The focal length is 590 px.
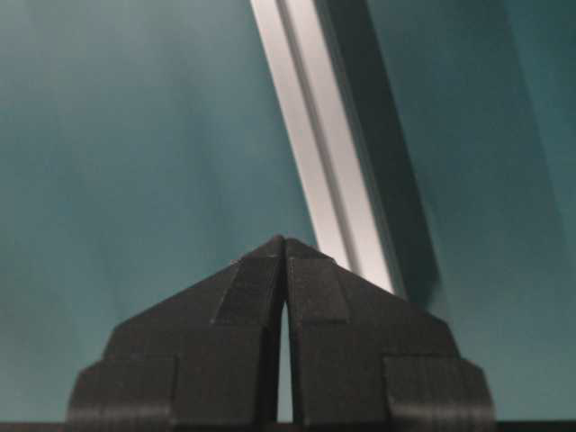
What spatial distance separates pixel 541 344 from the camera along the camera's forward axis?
31.8 cm

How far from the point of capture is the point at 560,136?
301 millimetres

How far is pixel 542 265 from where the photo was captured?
0.312 metres

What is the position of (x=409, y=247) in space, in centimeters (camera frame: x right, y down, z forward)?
(7.1, 1.3, 33.3)

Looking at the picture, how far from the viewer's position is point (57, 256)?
1.289ft

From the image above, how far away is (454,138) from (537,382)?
143mm

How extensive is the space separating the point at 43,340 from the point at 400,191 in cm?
26.3

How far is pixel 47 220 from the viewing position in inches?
15.41

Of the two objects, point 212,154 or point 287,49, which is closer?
point 287,49

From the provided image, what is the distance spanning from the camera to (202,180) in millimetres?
360

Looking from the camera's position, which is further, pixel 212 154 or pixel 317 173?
pixel 212 154

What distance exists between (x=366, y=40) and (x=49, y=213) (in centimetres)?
23.3

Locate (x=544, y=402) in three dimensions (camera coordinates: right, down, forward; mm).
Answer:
(144, 99, 324)

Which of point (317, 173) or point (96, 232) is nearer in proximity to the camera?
point (317, 173)

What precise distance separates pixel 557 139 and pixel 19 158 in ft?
1.085

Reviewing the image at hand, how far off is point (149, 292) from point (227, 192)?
0.085 metres

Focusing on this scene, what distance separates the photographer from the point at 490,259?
32.1 centimetres

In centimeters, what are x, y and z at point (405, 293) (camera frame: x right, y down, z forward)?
(6.9, 4.0, 33.3)

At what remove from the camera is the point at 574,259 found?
307 mm

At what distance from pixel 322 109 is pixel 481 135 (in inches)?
3.78

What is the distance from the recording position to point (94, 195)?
380 millimetres
